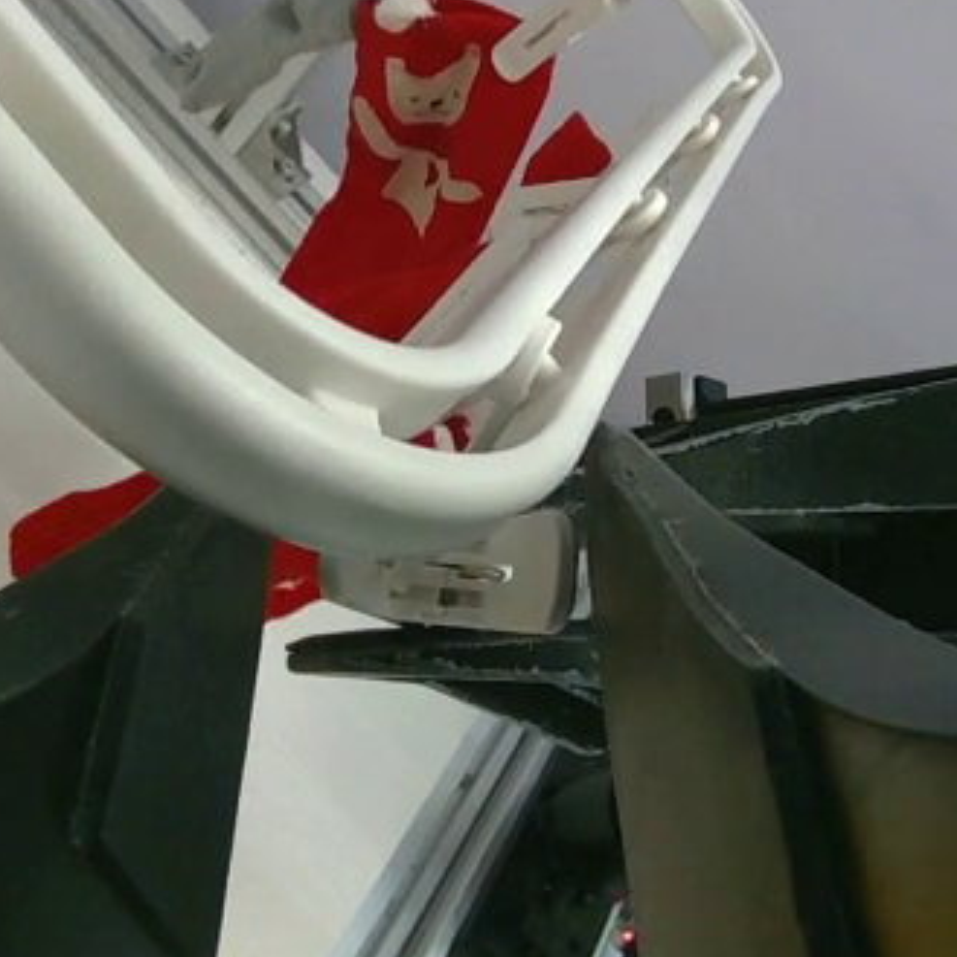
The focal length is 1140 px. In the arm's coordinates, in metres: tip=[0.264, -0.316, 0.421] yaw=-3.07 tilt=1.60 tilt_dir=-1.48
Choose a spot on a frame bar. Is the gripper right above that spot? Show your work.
Frame bar: pixel (199, 397)
Going straight down, the gripper lands at: (423, 456)
Offset right in the image ~ -0.044 m
Offset up in the image ~ -0.032 m (measured in the arm's xy plane; from this camera angle, the point appears above the landing spot)
Image right, in the arm's axes = (cos(yaw), sin(yaw)) = (cos(-3.07), sin(-3.07)) = (-0.997, -0.072)
Image up, in the arm's axes = (-sin(yaw), cos(yaw)) = (0.072, -0.997)
Move = offset right * image right + offset up * image up = -0.044 * (-0.997, -0.072) + (-0.032) * (0.072, -0.997) = (0.042, 0.035) m
Target = tip + move = (0.264, -0.316) + (0.042, 0.035) = (0.306, -0.281) m
Length of the move = sqrt(0.042**2 + 0.035**2) = 0.055 m
Lined up (within 0.02 m)? 0.055 >= 0.02, so no
